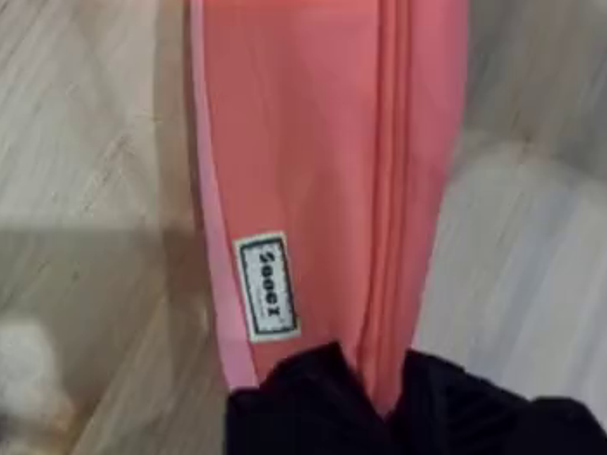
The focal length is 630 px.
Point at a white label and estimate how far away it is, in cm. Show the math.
Position in the image: (261, 249)
Edge pixels: (258, 236), (275, 337)
Apparent size = sqrt((275 - 258)^2 + (337 - 236)^2) = 102 px
True size ≈ 3.2 cm
Distance from the camera = focal length * true size / apparent size = 630 * 3.2 / 102 = 19.8 cm
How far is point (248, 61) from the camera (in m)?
0.196
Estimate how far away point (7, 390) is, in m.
0.230
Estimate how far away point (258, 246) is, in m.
0.201
